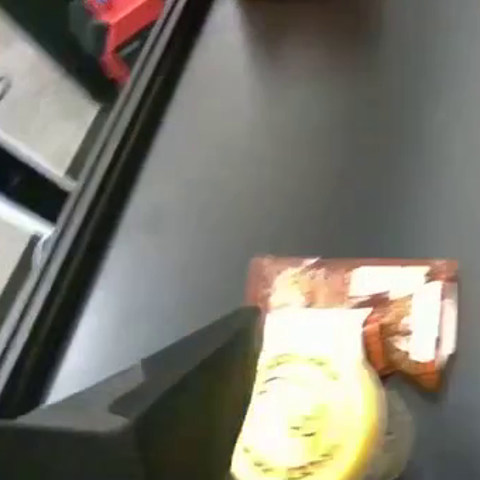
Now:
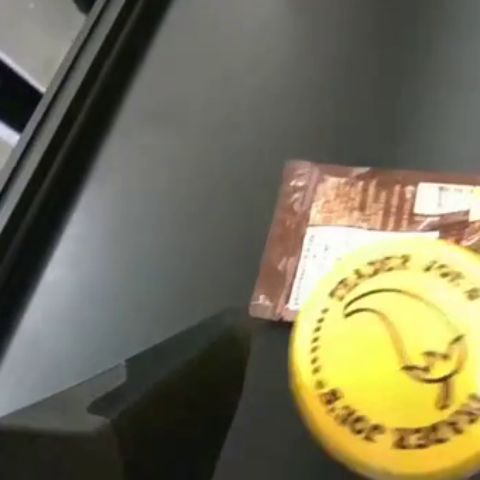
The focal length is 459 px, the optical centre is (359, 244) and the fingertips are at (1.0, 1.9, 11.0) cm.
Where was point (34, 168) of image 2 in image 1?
[66, 252]
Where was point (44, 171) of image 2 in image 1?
[72, 255]
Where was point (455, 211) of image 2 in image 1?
[378, 292]
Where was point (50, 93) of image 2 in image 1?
[76, 192]
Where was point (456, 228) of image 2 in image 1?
[379, 305]
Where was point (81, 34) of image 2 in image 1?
[96, 134]
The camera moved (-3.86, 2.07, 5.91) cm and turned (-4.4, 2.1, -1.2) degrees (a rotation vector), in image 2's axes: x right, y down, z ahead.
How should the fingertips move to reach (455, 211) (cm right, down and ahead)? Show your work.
Same point in image 1: (378, 292)
Lens distortion: small
Corrected for the turn = (378, 292) rotated by (4.4, -2.1, 1.2) degrees = (360, 257)
Parallax in x = 360 − 455 = -95 px
Pixels from centre = 360 − 359 = 1 px
Depth = (focal length × move right − pixels from centre × move ahead) / parallax = (459 × (-3.86) − 1 × 5.91) / (-95) = (-1771.74 − 5.91) / (-95) = -1777.65 / (-95) = 18.7 cm
Right of the camera = (x − centre x) × depth / focal length = (455 − 359) × 18.7 / 459 = 3.9 cm
Down from the camera = (y − centre y) × depth / focal length = (211 − 244) × 18.7 / 459 = -1.3 cm
From the fingertips = (right, down, depth) − fingertips = (3.9, -1.3, 18.7) − (1.0, 1.9, 11.0) = (2.9, -3.2, 7.7) cm
Between the fingers? no
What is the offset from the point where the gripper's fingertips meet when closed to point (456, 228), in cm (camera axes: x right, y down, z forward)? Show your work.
Same point in image 1: (379, 305)
Lens distortion: small
Corrected for the turn = (379, 305) rotated by (4.4, -2.1, 1.2) degrees = (361, 270)
Parallax in x = 361 − 456 = -95 px
Pixels from centre = 361 − 359 = 2 px
Depth = (focal length × move right − pixels from centre × move ahead) / parallax = (459 × (-3.86) − 2 × 5.91) / (-95) = (-1771.74 − 11.82) / (-95) = -1783.56 / (-95) = 18.8 cm
Right of the camera = (x − centre x) × depth / focal length = (456 − 359) × 18.8 / 459 = 4.0 cm
Down from the camera = (y − centre y) × depth / focal length = (228 − 244) × 18.8 / 459 = -0.7 cm
From the fingertips = (right, down, depth) − fingertips = (4.0, -0.7, 18.8) − (1.0, 1.9, 11.0) = (3.0, -2.6, 7.8) cm
Between the fingers? no
